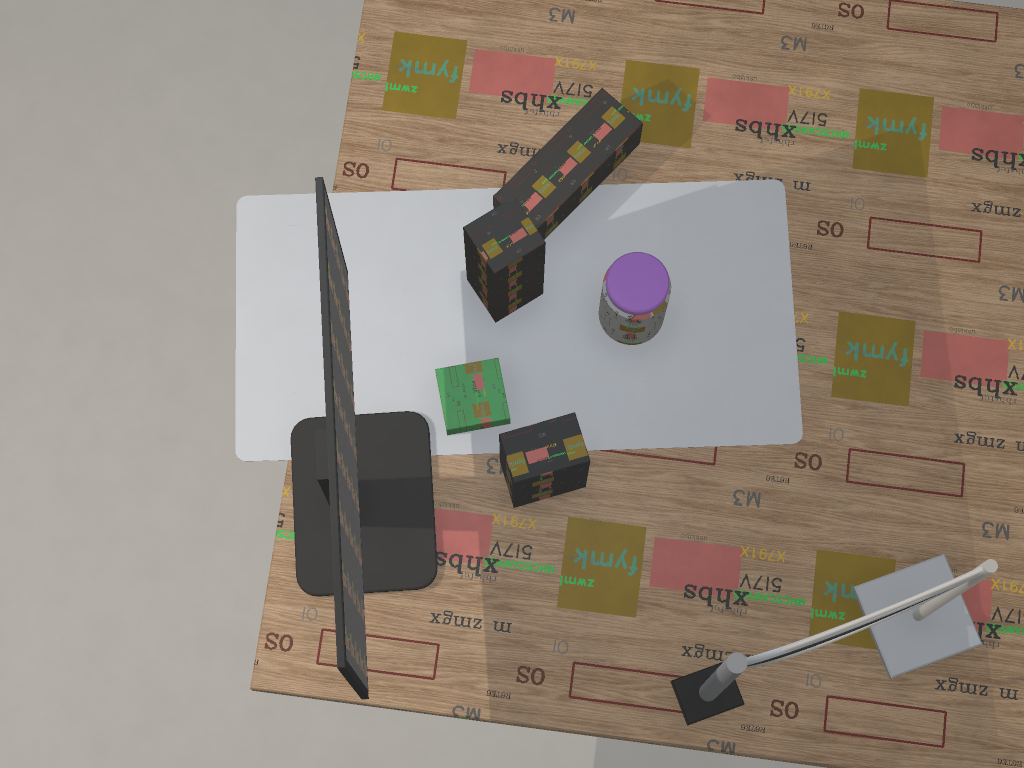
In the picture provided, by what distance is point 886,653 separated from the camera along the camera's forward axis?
2.280 metres

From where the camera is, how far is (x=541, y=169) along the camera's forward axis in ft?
7.791

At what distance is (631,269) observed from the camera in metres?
2.274

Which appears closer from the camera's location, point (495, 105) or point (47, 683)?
point (495, 105)

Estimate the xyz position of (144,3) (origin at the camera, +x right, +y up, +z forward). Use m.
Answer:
(-0.617, 0.638, 3.232)

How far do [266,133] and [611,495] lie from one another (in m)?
1.123

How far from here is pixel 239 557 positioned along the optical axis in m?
2.992

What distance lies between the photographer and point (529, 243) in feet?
7.271

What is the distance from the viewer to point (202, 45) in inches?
126.46

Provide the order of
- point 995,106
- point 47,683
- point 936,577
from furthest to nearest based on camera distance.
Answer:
1. point 47,683
2. point 995,106
3. point 936,577

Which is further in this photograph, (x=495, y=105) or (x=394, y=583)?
(x=495, y=105)

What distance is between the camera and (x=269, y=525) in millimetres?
3005

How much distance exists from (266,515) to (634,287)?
964mm

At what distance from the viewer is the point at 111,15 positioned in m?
3.226

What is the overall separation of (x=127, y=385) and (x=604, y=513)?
103.5 centimetres

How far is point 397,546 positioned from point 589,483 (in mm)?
246

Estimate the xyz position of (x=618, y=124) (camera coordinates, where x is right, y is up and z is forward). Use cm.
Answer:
(13.2, 32.2, 239.0)

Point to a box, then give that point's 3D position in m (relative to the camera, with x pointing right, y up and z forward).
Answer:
[504,259], at (-0.009, 0.143, 2.211)
